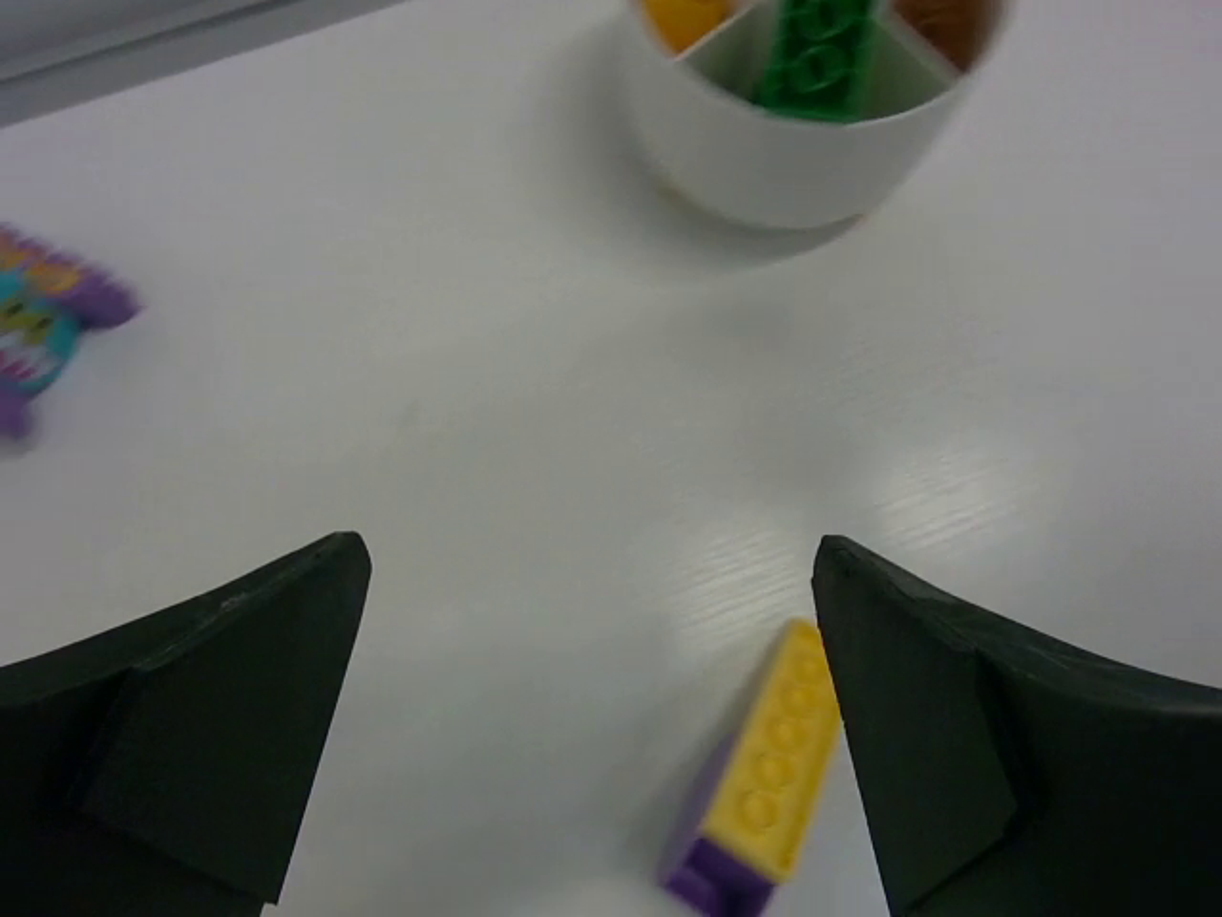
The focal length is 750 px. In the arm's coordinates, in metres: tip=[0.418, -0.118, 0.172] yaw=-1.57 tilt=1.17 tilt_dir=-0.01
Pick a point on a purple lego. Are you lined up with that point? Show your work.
Purple lego: pixel (701, 874)
Where the gripper would land if lowered vertically: (595, 622)
Error right in the image ≈ 0.036 m
Error up in the image ≈ -0.087 m
Image right, in the arm's axes = (cos(yaw), sin(yaw)) = (cos(-1.57), sin(-1.57)) = (0.001, -1.000)
Image up, in the arm's axes = (-sin(yaw), cos(yaw)) = (1.000, 0.001)
Move = error right * image right + error up * image up = 0.036 * (0.001, -1.000) + (-0.087) * (1.000, 0.001) = (-0.087, -0.036) m
Target = tip + move = (0.418, -0.118) + (-0.087, -0.036) = (0.331, -0.154) m
Distance to move = sqrt((-0.087)^2 + (-0.036)^2) = 0.094 m
Lined up (within 0.02 m)? 0.094 >= 0.02, so no
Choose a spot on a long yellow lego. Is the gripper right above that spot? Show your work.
Long yellow lego: pixel (757, 820)
Where the gripper would land if lowered vertically: (595, 622)
Error right in the image ≈ 0.055 m
Error up in the image ≈ -0.070 m
Image right, in the arm's axes = (cos(yaw), sin(yaw)) = (cos(-1.57), sin(-1.57)) = (0.001, -1.000)
Image up, in the arm's axes = (-sin(yaw), cos(yaw)) = (1.000, 0.001)
Move = error right * image right + error up * image up = 0.055 * (0.001, -1.000) + (-0.070) * (1.000, 0.001) = (-0.070, -0.055) m
Target = tip + move = (0.418, -0.118) + (-0.070, -0.055) = (0.348, -0.173) m
Distance to move = sqrt((-0.070)^2 + (-0.055)^2) = 0.089 m
Lined up (within 0.02 m)? 0.089 >= 0.02, so no
